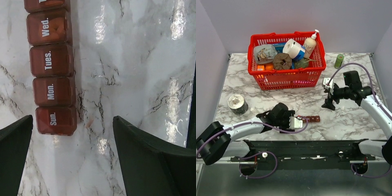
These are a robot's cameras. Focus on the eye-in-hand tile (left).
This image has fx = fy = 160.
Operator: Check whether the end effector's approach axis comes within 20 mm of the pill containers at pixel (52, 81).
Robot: no
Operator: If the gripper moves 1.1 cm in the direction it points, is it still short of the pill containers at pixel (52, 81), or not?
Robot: yes
